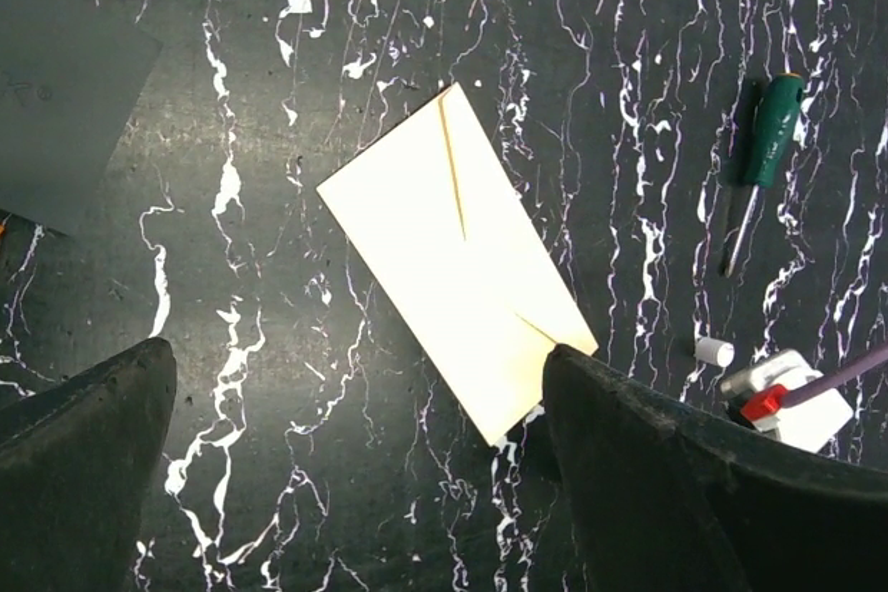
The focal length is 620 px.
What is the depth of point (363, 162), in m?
0.359
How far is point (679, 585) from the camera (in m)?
0.085
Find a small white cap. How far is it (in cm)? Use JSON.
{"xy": [713, 351], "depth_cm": 49.2}
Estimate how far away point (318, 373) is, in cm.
37.0
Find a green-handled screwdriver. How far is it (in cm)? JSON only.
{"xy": [785, 91], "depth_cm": 46.9}
